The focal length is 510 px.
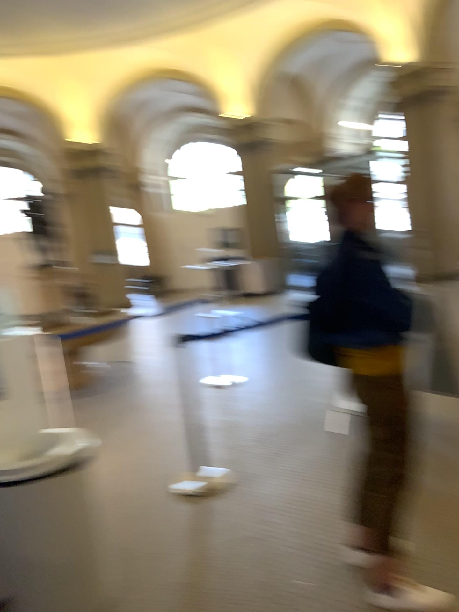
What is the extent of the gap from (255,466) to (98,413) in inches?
80.4

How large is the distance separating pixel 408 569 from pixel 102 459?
228 centimetres

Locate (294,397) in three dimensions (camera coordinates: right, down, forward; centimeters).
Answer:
(59, 85, 471)

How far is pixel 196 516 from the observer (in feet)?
9.22

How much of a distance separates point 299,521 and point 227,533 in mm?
370

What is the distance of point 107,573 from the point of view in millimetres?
2371

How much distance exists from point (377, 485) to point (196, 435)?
2275 mm

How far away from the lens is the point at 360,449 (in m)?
2.13

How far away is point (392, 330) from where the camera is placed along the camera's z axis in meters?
1.88

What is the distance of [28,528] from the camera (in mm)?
2006

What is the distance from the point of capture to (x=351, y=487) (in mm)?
2248

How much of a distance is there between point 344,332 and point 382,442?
17.1 inches

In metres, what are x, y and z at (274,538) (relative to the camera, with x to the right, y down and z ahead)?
(0.22, 1.14, 2.50)

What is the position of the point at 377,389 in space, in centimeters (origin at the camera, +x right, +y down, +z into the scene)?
(55, 32, 189)

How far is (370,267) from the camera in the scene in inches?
72.2

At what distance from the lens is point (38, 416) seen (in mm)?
2559

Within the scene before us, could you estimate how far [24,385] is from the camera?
2531mm

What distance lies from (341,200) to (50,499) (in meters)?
1.63
